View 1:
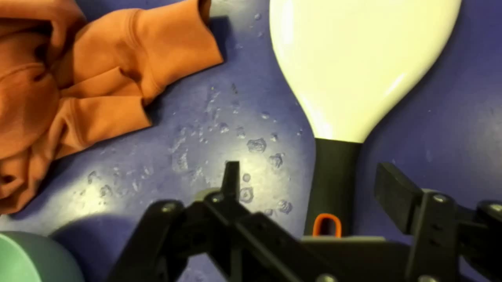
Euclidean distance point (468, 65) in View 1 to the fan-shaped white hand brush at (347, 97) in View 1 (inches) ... 4
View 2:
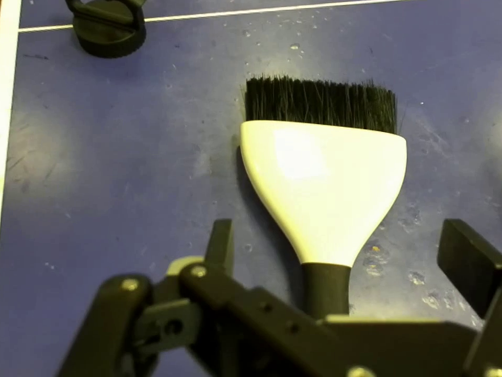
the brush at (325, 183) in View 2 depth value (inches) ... 12
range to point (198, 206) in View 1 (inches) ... 5
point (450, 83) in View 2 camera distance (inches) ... 16
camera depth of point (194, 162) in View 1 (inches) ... 12
